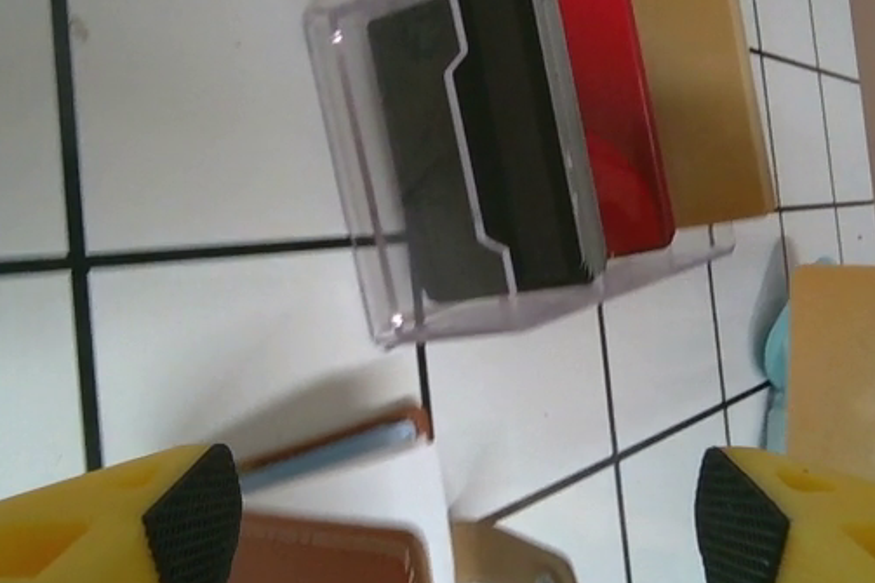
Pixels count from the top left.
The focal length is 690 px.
[INFO] left-right and up-down from the gripper's centerline to the brown card holder @ (331, 571): left 1.0 inches, down 1.7 inches
[INFO] the blue card @ (345, 446) horizontal offset from tool tip: left 1.3 inches
[INFO] gripper advance to level with the brown card holder @ (331, 571): 0.7 inches
[INFO] the blue card @ (345, 446) observed depth: 7.6 inches
